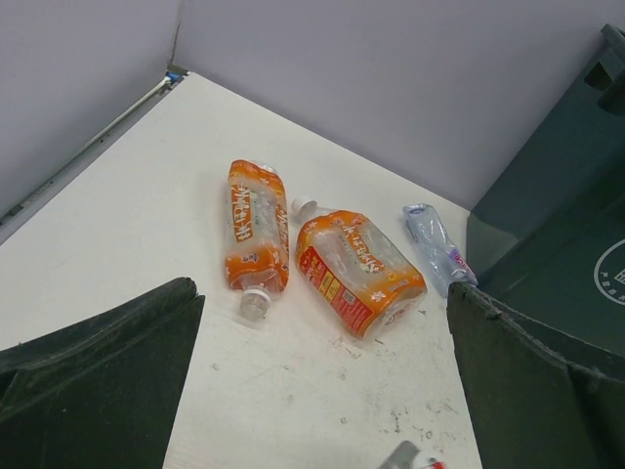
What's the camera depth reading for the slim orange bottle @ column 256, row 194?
508 millimetres
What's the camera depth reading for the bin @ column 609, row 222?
462 millimetres
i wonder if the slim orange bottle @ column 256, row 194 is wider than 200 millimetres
no
